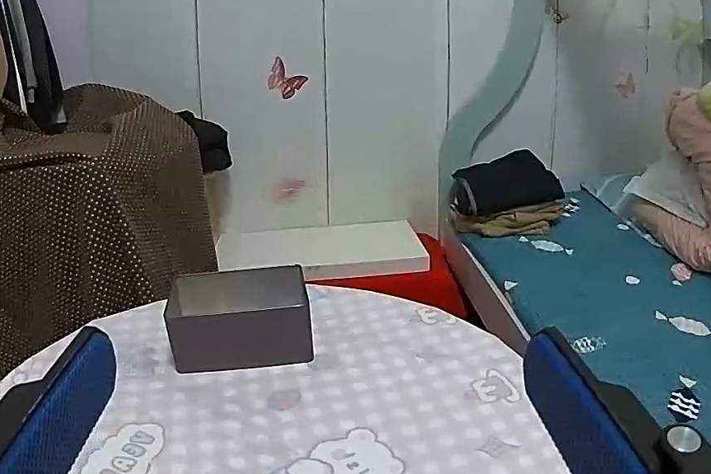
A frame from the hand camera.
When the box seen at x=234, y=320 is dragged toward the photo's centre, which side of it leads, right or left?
Right.
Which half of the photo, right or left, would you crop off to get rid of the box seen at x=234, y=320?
Left.
